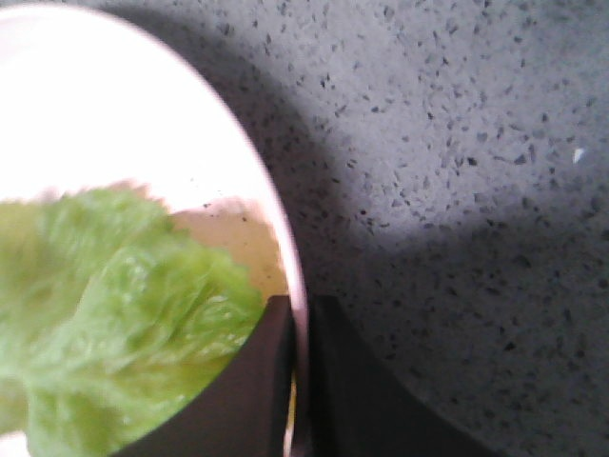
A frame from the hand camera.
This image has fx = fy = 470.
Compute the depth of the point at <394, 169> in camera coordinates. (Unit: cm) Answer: ~13.1 cm
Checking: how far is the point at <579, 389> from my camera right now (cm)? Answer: ~11.5 cm
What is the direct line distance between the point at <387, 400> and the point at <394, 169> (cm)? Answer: ~7.2 cm
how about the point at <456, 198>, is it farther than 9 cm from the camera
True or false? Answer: true
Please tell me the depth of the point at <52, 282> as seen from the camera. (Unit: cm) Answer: ~15.1 cm
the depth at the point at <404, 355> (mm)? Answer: ~129 mm
